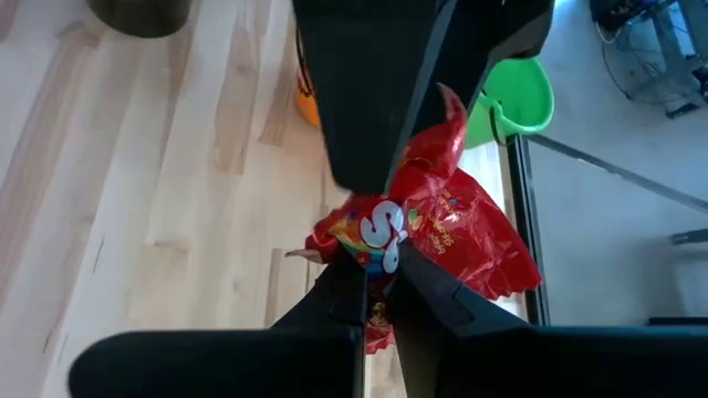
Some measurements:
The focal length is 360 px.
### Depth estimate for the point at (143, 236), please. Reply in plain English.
The depth of the point at (143, 236) is 36.3 cm.

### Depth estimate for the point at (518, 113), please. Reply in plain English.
The depth of the point at (518, 113) is 55.7 cm.

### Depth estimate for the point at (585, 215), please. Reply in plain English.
The depth of the point at (585, 215) is 216.2 cm.

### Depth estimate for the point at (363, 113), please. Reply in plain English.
The depth of the point at (363, 113) is 7.0 cm.

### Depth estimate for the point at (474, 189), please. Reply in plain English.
The depth of the point at (474, 189) is 11.2 cm.

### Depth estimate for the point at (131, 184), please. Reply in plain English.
The depth of the point at (131, 184) is 37.2 cm.

